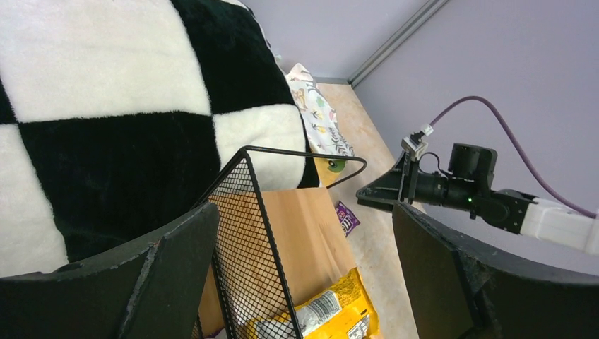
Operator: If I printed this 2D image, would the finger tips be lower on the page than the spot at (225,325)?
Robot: no
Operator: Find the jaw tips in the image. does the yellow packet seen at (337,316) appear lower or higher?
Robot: lower
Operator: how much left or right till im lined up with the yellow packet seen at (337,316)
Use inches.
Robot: right by 1.1
